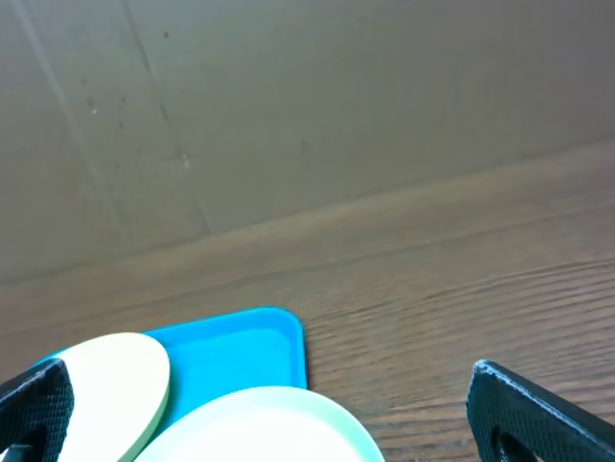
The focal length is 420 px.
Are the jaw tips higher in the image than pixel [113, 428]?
Yes.
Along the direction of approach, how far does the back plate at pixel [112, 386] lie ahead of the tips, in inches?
About 8.7 inches.
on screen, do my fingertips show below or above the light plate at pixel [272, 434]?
Above.
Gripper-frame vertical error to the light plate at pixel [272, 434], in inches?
Down 6.8 inches.
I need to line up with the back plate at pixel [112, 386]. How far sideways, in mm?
Left 148 millimeters.
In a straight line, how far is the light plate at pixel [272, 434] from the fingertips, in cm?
About 21.6 centimeters.
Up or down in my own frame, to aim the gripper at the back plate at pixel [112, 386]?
Down.
